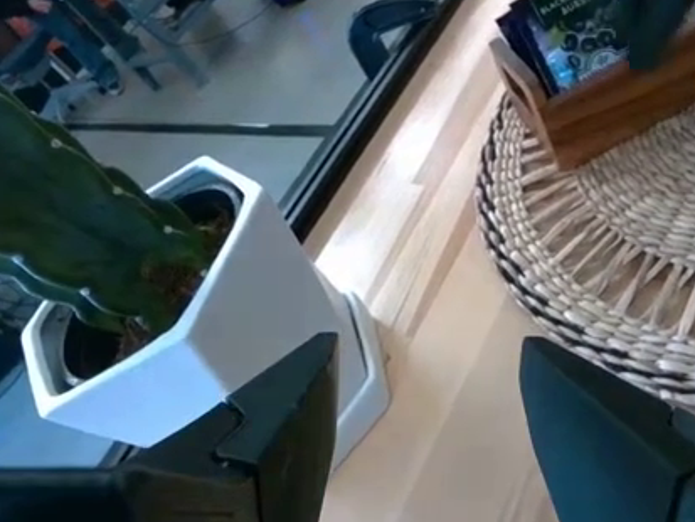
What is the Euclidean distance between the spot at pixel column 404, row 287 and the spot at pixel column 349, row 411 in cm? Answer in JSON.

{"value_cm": 9.7}

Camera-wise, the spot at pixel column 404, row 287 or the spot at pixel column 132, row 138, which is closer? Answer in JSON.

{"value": "spot at pixel column 404, row 287"}

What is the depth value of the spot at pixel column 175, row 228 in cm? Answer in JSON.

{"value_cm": 25.5}

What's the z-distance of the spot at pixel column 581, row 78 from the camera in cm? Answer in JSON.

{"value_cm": 30.2}

